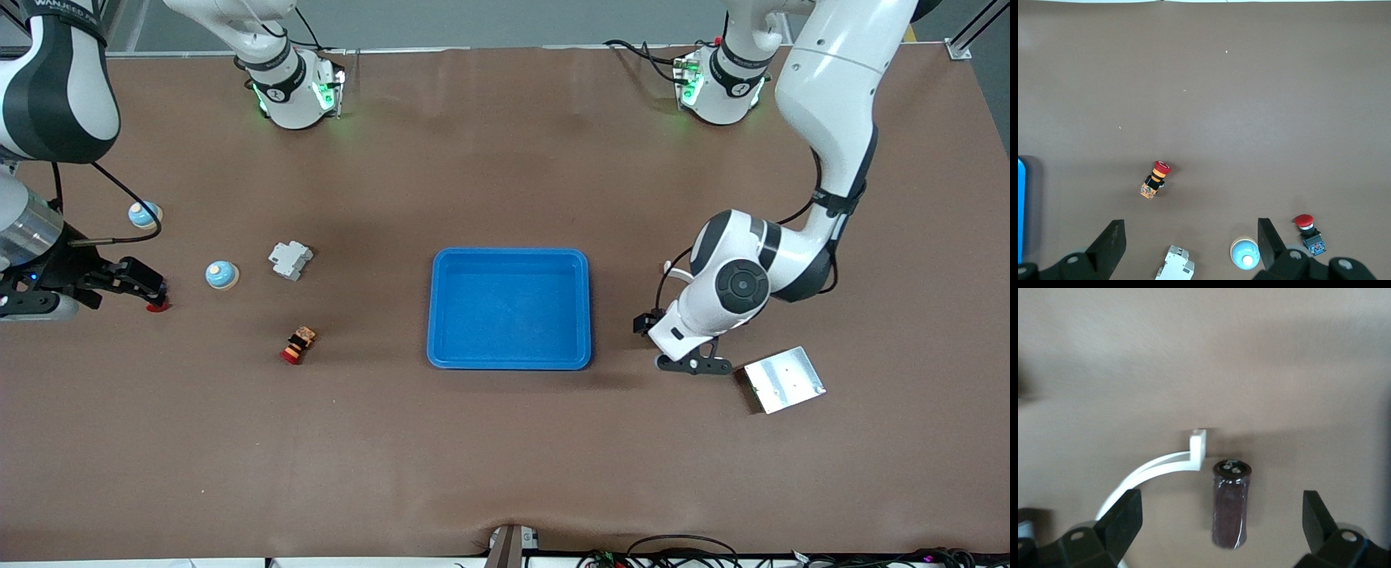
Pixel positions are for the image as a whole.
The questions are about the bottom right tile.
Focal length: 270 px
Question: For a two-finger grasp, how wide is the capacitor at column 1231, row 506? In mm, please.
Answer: That'd be about 25 mm.

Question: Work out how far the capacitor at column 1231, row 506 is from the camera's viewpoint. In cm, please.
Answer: 20.2 cm, roughly.

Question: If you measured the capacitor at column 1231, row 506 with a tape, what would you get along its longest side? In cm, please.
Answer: Roughly 6.7 cm.

